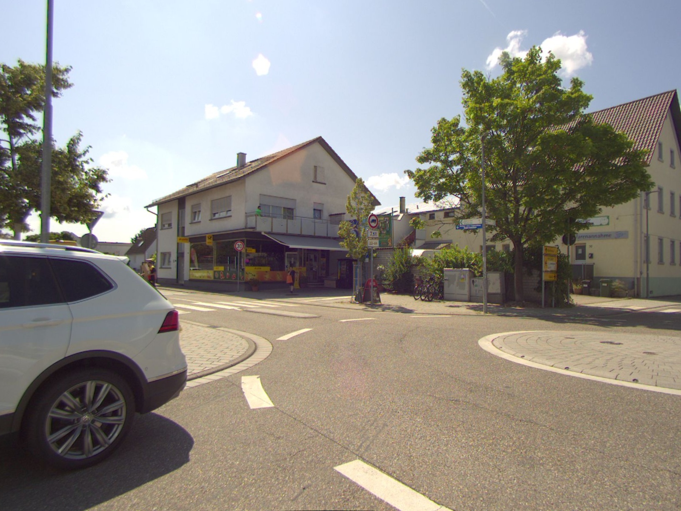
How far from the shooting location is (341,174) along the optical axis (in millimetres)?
31801

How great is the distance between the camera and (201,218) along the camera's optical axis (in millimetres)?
30064

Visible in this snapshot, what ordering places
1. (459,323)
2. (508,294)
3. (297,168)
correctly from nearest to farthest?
1. (459,323)
2. (508,294)
3. (297,168)

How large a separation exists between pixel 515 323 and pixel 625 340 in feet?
10.1

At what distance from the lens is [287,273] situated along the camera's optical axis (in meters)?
24.9

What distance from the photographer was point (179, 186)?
3822cm

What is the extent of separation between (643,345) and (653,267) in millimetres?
26873

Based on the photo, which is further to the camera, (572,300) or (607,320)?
(572,300)

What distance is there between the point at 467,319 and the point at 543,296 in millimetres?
8477

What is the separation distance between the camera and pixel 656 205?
97.4 ft

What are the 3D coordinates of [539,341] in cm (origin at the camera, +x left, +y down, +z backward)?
(-370, 153, -784)

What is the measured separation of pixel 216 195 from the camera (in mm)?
28648

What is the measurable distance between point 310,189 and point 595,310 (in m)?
19.2

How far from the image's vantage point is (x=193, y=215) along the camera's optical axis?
31.9m

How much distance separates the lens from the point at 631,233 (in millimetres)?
26702

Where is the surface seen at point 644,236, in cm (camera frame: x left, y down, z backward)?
(-1990, -116, -2787)

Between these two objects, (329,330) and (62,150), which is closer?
(62,150)

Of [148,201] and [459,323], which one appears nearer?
[459,323]

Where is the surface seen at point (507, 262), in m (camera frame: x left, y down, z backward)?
(-7.68, 0.33, -19.47)

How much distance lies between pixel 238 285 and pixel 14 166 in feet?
63.9

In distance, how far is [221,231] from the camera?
27.7m

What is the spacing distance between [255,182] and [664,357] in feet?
76.4

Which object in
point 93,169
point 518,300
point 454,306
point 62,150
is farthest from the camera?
point 518,300
